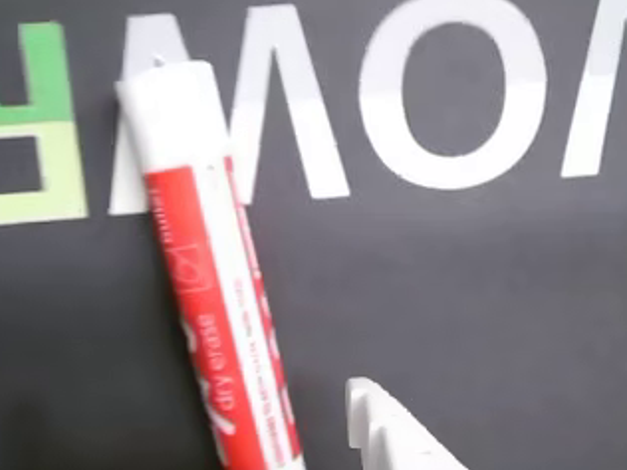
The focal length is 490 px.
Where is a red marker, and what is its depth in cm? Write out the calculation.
Position in the image: (223, 332)
Edge pixels: (190, 354), (273, 334)
Size in the image = √((273 − 190)² + (354 − 334)²) = 85 px
Actual size ≈ 1.8 cm
Distance = focal length × actual size / size in the image = 490 × 1.8 / 85 = 10.4 cm
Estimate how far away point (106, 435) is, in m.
0.119
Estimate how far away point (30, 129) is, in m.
0.108
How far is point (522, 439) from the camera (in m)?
0.122
